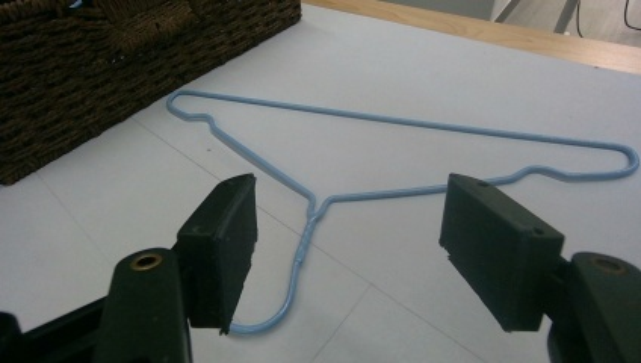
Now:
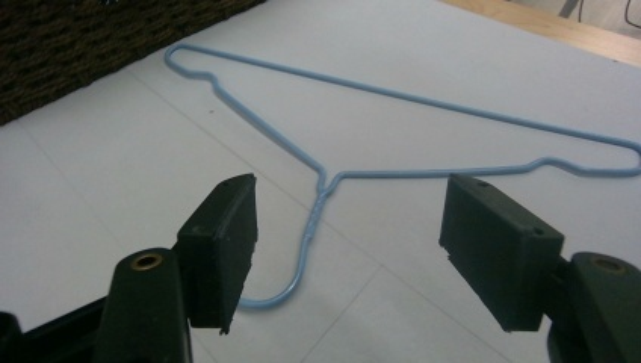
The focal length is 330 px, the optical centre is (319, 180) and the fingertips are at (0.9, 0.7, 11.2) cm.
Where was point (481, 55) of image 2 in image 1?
[462, 74]
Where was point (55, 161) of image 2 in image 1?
[67, 206]
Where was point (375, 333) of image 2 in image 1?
[366, 352]
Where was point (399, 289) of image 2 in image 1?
[390, 307]
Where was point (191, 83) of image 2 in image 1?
[190, 125]
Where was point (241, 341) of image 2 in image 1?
out of view
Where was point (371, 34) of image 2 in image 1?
[357, 64]
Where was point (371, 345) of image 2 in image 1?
out of view
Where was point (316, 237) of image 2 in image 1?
[307, 260]
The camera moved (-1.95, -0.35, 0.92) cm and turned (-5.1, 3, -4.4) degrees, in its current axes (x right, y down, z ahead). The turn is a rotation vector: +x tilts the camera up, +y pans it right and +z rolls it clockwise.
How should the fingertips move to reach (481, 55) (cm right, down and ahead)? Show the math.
In image 1: (462, 74)
Lens distortion: small
Corrected for the turn = (462, 74) rotated by (5.1, -3, 4.4) degrees = (455, 54)
Shift in x = 455 - 481 = -26 px
Pixels from centre = 455 - 319 = 136 px
Depth = (focal length * move right - pixels from centre * move ahead) / shift = (330 * (-1.95) - 136 * 0.92) / (-26) = (-643.5 - 125.12) / (-26) = -768.62 / (-26) = 29.6 cm
Right of the camera ~ 14.6 cm
Down from the camera ~ -11.4 cm
Offset = (right, down, depth) - fingertips = (14.6, -11.4, 29.6) - (0.9, 0.7, 11.2) = (13.7, -12.1, 18.4) cm
If I closed now, would that point be between the fingertips? no
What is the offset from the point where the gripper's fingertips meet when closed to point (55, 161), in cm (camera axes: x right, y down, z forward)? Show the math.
In image 1: (67, 206)
Lens distortion: small
Corrected for the turn = (67, 206) rotated by (5.1, -3, 4.4) degrees = (38, 156)
Shift in x = 38 - 55 = -17 px
Pixels from centre = 38 - 319 = -281 px
Depth = (focal length * move right - pixels from centre * move ahead) / shift = (330 * (-1.95) - (-281) * 0.92) / (-17) = (-643.5 - (-258.52)) / (-17) = -384.98 / (-17) = 22.6 cm
Right of the camera ~ -18.3 cm
Down from the camera ~ -1.4 cm
Offset = (right, down, depth) - fingertips = (-18.3, -1.4, 22.6) - (0.9, 0.7, 11.2) = (-19.2, -2.1, 11.4) cm
If I closed now, would that point be between the fingertips? no
